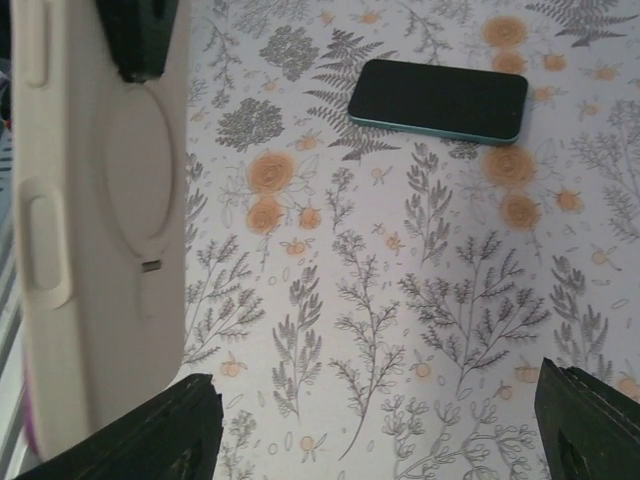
Length of the phone located at (448, 102)?
A. 145 mm
B. 265 mm
=> A.
Could you tell me how far apart the phone located at (448, 102) and the beige case located at (97, 125) really are?
A. 57 mm
B. 176 mm
C. 309 mm
D. 100 mm
=> C.
Given the phone located at (448, 102) and the beige case, return the one closer to the camera.
A. the phone
B. the beige case
=> B.
